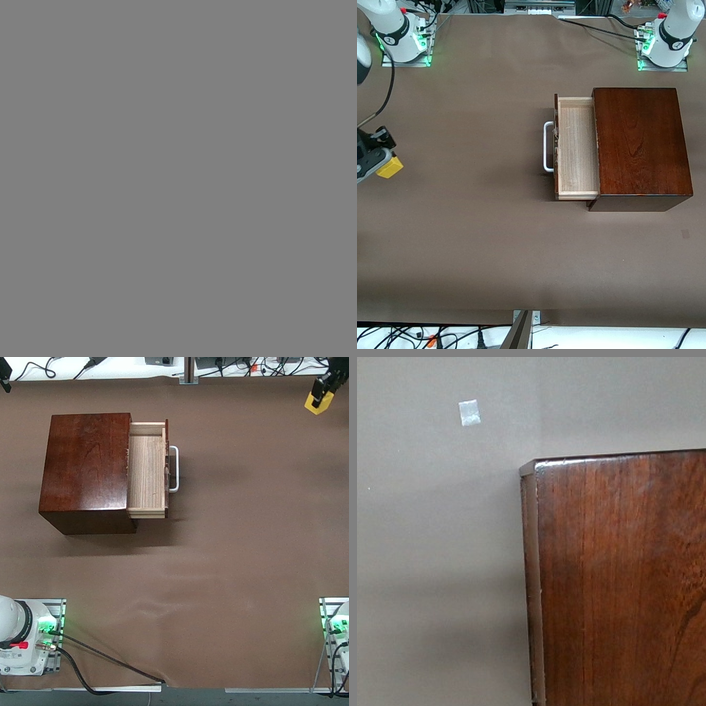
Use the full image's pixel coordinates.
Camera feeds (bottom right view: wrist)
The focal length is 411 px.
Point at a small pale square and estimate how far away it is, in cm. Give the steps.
Pixel: (470, 413)
Endpoints: (467, 400), (471, 425)
Size in pixels = sqrt((471 - 467)^2 + (425 - 400)^2) = 25 px
True size ≈ 3.2 cm
Depth = focal length * true size / size in pixels = 411 * 3.2 / 25 = 52.6 cm
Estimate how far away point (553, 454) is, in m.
0.54
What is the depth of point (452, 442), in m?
0.54
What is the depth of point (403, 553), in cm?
56.5
